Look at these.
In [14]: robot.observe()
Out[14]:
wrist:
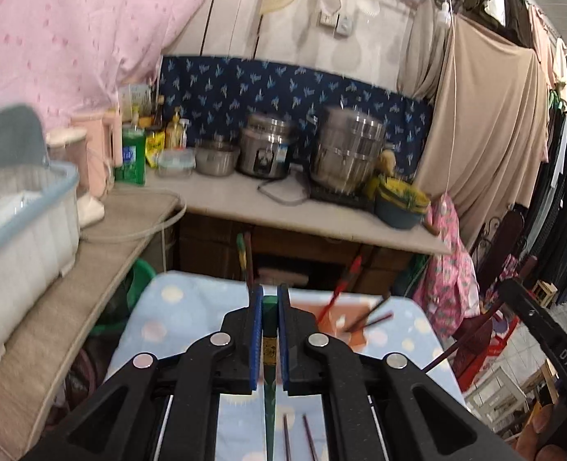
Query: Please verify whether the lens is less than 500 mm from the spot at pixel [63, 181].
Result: Yes.
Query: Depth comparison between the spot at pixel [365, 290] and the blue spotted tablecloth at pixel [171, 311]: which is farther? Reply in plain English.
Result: Probably the spot at pixel [365, 290].
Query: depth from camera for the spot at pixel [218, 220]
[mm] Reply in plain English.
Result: Around 890 mm.
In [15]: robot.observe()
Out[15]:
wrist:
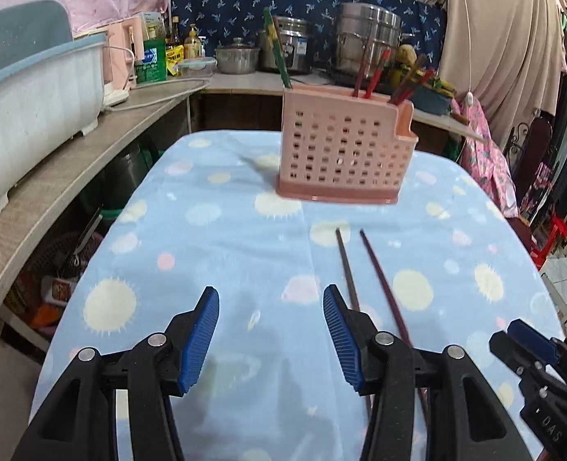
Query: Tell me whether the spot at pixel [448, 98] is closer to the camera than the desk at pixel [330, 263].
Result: No.
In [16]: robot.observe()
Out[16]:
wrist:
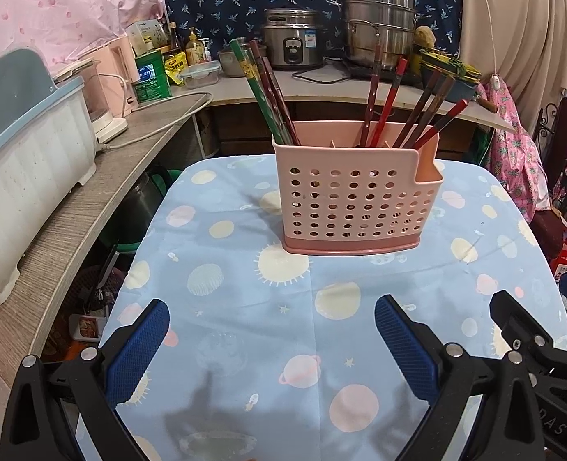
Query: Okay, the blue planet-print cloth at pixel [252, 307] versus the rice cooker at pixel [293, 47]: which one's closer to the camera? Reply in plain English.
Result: Pretty sure it's the blue planet-print cloth.
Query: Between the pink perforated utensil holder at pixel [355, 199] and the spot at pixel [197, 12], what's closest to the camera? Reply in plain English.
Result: The pink perforated utensil holder at pixel [355, 199] is closest.
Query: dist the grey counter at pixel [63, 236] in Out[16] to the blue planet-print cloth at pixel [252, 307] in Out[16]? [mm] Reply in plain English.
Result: It comes to 297 mm.
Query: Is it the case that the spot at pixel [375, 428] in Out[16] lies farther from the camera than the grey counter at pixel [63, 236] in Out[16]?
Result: No.
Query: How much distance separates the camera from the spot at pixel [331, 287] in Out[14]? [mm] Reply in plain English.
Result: The camera is 1165 mm from the spot at pixel [331, 287] in Out[14].
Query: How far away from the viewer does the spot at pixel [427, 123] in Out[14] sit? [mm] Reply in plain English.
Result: Maybe 1115 mm.
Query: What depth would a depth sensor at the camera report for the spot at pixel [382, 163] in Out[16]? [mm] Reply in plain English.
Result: Somewhere near 214 mm.
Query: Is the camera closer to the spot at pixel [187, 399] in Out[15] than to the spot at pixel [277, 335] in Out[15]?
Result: Yes.
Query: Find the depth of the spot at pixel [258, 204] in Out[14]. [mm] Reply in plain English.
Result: Roughly 850 mm.
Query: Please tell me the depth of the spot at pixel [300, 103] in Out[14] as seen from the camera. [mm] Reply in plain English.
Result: About 1121 mm from the camera.
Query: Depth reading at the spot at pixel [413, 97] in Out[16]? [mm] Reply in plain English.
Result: Its depth is about 648 mm.
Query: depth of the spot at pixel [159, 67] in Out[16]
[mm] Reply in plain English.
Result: Around 608 mm.
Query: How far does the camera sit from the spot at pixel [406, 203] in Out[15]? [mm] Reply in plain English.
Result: It's roughly 357 mm from the lens.
